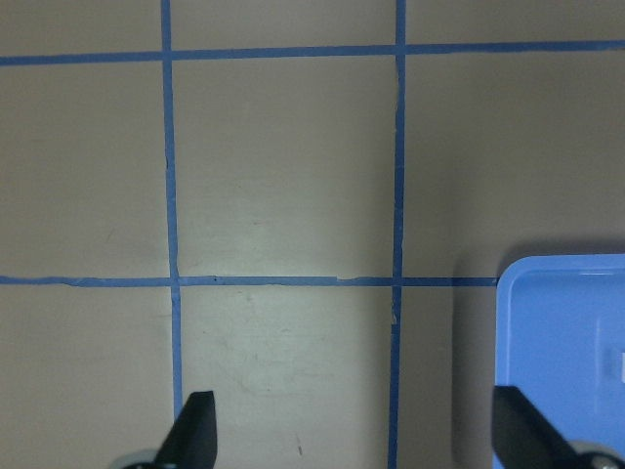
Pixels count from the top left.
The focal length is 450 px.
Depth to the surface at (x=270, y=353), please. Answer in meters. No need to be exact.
0.50
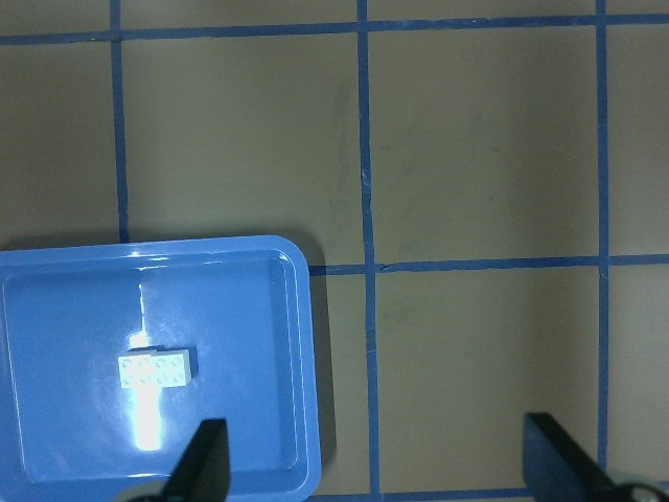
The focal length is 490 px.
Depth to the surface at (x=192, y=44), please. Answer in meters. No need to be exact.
0.48
